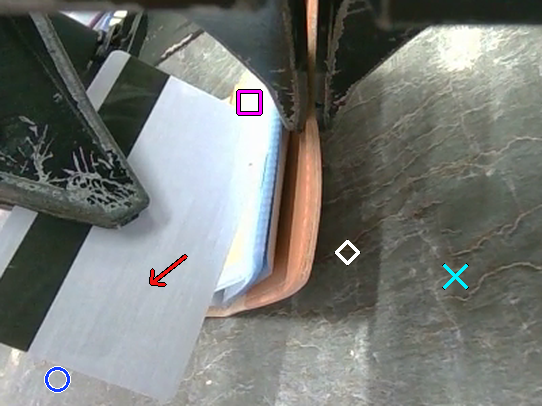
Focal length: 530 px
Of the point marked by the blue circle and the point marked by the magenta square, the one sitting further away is the point marked by the blue circle.
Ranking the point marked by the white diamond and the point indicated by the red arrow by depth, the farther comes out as the point marked by the white diamond.
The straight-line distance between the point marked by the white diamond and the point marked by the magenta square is 2.2 inches.
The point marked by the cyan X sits 5.0 inches from the camera.
